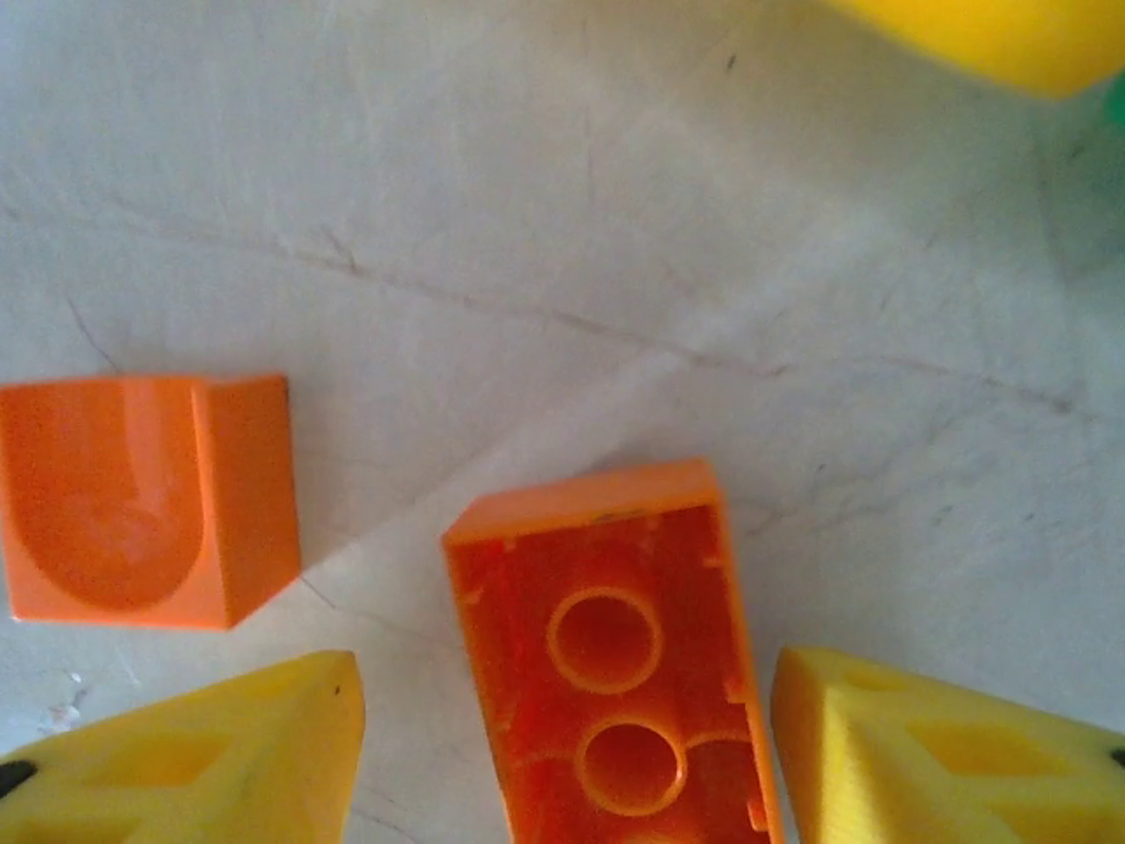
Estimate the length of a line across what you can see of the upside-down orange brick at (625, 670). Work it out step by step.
Actual span ≈ 3.1 cm
Edge pixels: (481, 699), (748, 647)
Span in pixels = √((748 − 481)² + (699 − 647)²) = 272 px
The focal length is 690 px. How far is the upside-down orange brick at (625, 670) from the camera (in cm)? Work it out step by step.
Distance = focal length × actual span / span in pixels = 690 × 3.1 / 272 = 7.9 cm
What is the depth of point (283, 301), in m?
0.099
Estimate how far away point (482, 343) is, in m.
0.097
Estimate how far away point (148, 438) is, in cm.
9.1
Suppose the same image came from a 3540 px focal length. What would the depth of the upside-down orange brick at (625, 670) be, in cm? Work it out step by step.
Distance = focal length × actual span / span in pixels = 3540 × 3.1 / 272 = 40.3 cm
